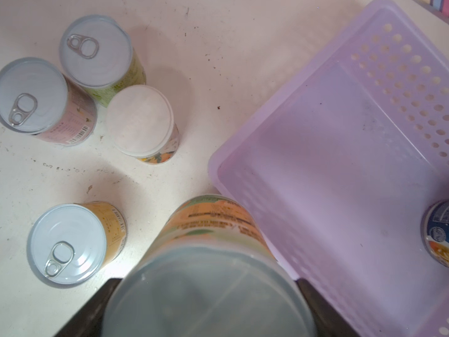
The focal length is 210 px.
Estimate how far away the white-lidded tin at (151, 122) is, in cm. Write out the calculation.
Physical size ~ 6.3 cm
Edge pixels: (110, 136), (174, 115)
Size in pixels = sqrt((174 - 110)**2 + (136 - 115)**2) = 67 px
Depth = focal length * physical size / size in pixels = 210 * 6.3 / 67 = 19.7 cm
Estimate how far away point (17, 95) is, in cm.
21.0
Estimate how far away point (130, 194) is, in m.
0.27
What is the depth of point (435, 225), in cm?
26.2
